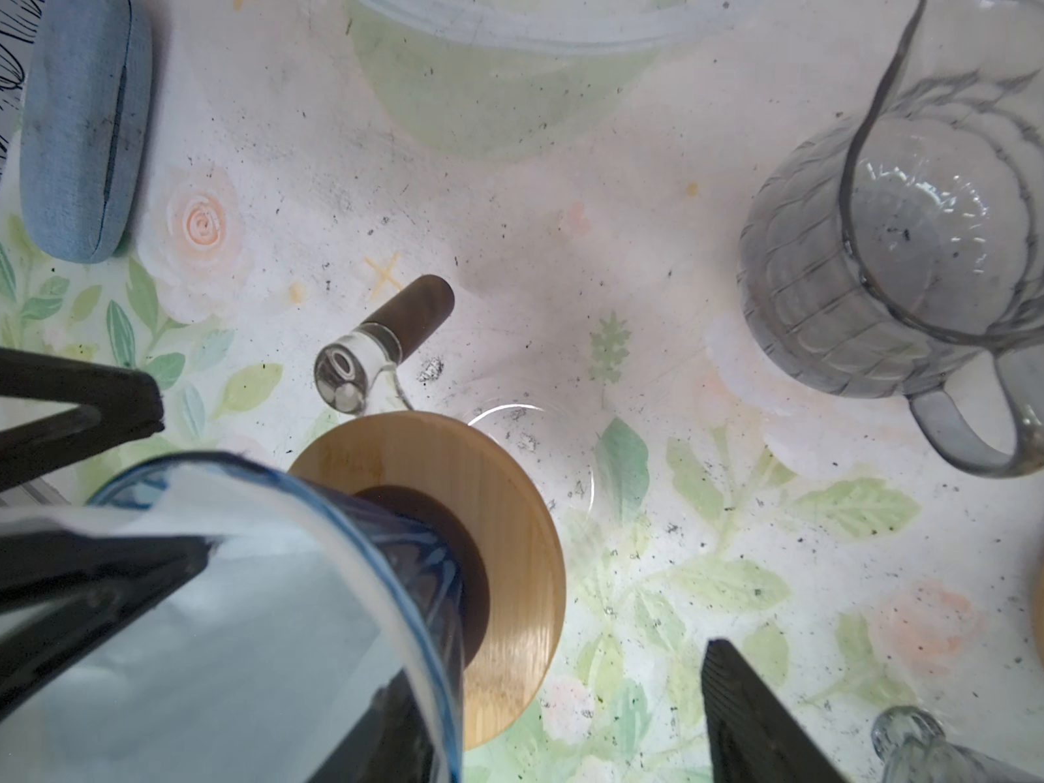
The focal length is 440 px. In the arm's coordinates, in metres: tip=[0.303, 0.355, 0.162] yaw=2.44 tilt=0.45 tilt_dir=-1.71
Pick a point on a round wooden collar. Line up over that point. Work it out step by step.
Round wooden collar: pixel (412, 449)
Where the gripper would land: (639, 488)
Offset right in the picture ≈ -0.055 m
Offset up in the picture ≈ 0.037 m
Picture right, in the arm's axes = (cos(yaw), sin(yaw)) = (cos(2.44), sin(2.44)) = (-0.764, 0.645)
Picture up, in the arm's axes = (-sin(yaw), cos(yaw)) = (-0.645, -0.764)
Move = offset right × picture right + offset up × picture up = -0.055 × (-0.764, 0.645) + 0.037 × (-0.645, -0.764) = (0.018, -0.064) m
Goal = tip + move = (0.303, 0.355) + (0.018, -0.064) = (0.321, 0.291) m
Length of the move = √(0.018² + (-0.064)²) = 0.066 m
Lined up already (within 0.02 m)? 0.066 ≥ 0.02, so no
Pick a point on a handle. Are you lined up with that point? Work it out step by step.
Handle: pixel (1033, 379)
Where the gripper would land: (639, 488)
Offset right in the picture ≈ 0.118 m
Offset up in the picture ≈ 0.057 m
Picture right, in the arm's axes = (cos(yaw), sin(yaw)) = (cos(2.44), sin(2.44)) = (-0.764, 0.645)
Picture up, in the arm's axes = (-sin(yaw), cos(yaw)) = (-0.645, -0.764)
Move = offset right × picture right + offset up × picture up = 0.118 × (-0.764, 0.645) + 0.057 × (-0.645, -0.764) = (-0.127, 0.033) m
Goal = tip + move = (0.303, 0.355) + (-0.127, 0.033) = (0.176, 0.388) m
Length of the move = √((-0.127)² + 0.033²) = 0.131 m
Lined up (within 0.02 m)? 0.131 ≥ 0.02, so no
